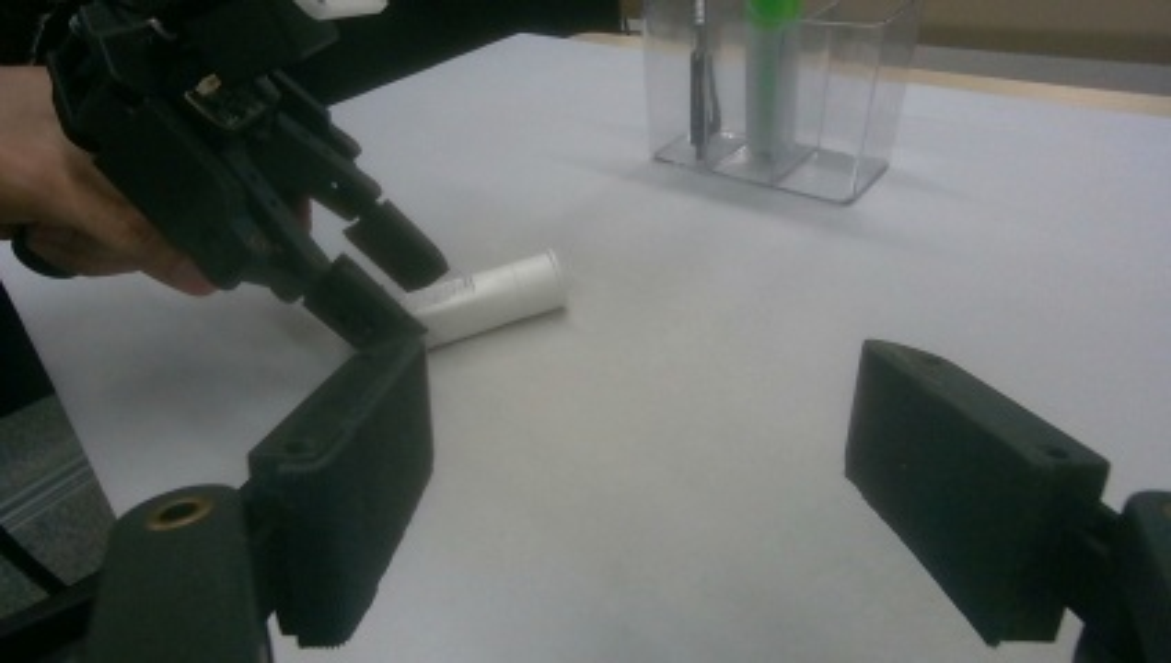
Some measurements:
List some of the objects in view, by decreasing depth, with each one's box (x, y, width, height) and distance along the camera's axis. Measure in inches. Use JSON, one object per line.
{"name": "clear plastic organizer", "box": [643, 0, 279, 202], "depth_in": 11.6}
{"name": "green marker", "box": [746, 0, 55, 157], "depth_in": 11.2}

